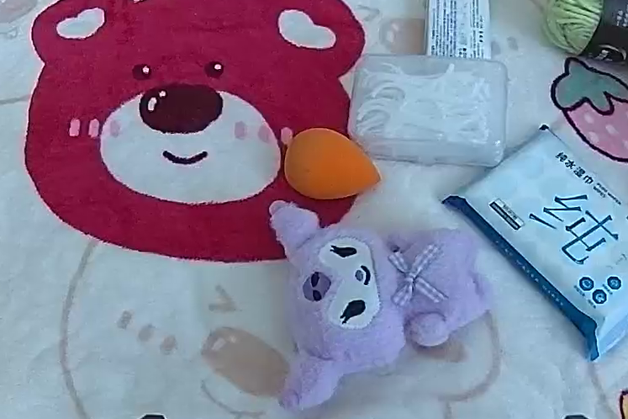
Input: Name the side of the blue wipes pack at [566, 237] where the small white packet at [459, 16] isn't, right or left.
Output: right
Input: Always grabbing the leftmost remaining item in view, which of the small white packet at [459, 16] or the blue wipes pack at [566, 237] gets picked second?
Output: the blue wipes pack
